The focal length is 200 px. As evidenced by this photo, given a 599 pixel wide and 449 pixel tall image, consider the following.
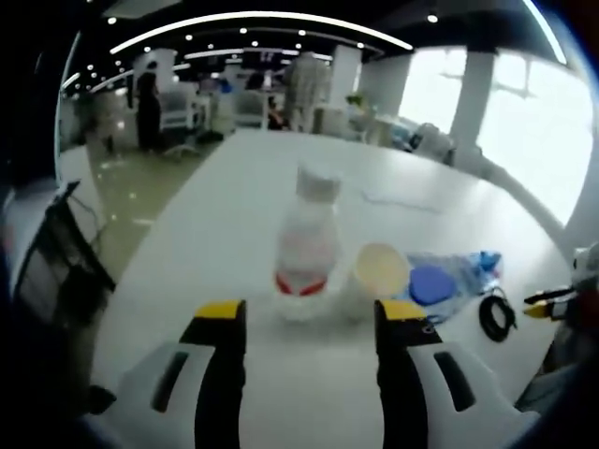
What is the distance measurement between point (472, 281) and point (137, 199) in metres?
2.388

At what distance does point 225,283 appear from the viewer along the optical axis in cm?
23.1

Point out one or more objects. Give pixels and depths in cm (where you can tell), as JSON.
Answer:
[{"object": "white table", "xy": [281, 187], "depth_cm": 44.8}, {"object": "clear plastic bottle", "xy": [306, 245]}, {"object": "blue wipes pack", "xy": [477, 267]}, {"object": "coiled black cable", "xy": [497, 313]}, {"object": "small cream cup", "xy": [381, 268], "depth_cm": 18.8}]

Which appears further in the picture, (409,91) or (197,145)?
(409,91)

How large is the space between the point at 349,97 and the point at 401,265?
3.507 m

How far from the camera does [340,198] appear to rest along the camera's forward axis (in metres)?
0.450

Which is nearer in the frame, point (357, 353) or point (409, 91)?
point (357, 353)

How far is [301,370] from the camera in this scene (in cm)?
16.0

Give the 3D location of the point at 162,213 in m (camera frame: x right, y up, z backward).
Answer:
(-0.281, 0.012, -0.311)

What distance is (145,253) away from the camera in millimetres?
232

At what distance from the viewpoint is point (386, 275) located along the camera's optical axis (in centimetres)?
18.3

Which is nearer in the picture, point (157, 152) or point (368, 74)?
point (157, 152)

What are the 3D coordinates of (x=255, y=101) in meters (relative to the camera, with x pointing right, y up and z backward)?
(-0.598, 1.381, -1.971)

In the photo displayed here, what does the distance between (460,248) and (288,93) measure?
8.322 feet

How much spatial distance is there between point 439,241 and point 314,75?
2399 millimetres

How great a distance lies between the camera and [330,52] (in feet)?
12.579

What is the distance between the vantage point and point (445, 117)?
7.869 feet

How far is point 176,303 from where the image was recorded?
190 mm
